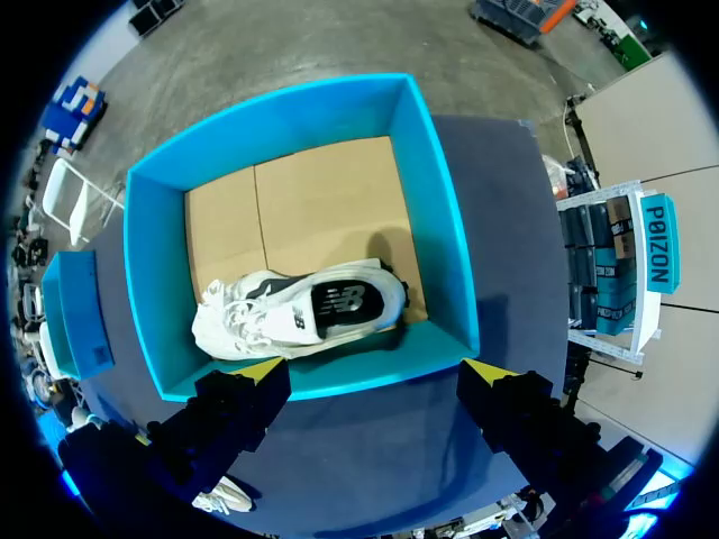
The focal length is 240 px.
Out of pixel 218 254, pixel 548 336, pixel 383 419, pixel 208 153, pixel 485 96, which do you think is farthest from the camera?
pixel 485 96

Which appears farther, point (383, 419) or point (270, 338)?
point (383, 419)

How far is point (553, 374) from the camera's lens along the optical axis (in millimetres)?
372

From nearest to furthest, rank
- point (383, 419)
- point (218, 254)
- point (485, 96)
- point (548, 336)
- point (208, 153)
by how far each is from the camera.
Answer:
1. point (208, 153)
2. point (218, 254)
3. point (383, 419)
4. point (548, 336)
5. point (485, 96)

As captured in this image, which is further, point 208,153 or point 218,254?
point 218,254

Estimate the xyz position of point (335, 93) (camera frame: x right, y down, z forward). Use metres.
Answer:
(-0.043, -0.195, 0.195)

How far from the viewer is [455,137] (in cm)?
33.2

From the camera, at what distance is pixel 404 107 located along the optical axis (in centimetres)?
21.8

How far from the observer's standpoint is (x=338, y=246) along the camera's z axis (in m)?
0.321

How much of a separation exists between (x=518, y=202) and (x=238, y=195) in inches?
18.15

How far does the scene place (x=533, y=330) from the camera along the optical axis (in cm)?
35.9

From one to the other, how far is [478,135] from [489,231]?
178 mm

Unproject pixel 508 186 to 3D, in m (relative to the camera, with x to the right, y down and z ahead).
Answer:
(0.232, -0.156, 0.345)

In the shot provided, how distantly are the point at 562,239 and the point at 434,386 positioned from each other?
1.231 feet

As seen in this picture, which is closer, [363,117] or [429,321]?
[363,117]

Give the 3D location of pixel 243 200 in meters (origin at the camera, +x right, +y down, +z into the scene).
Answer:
(-0.198, -0.114, 0.302)

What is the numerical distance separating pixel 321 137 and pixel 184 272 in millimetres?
292

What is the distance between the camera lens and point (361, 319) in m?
0.268

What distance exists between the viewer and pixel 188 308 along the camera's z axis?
10.91 inches

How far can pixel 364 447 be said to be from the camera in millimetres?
338

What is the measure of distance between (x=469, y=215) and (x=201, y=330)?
415 mm

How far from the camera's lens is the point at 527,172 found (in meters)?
0.348

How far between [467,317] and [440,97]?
56.72 inches
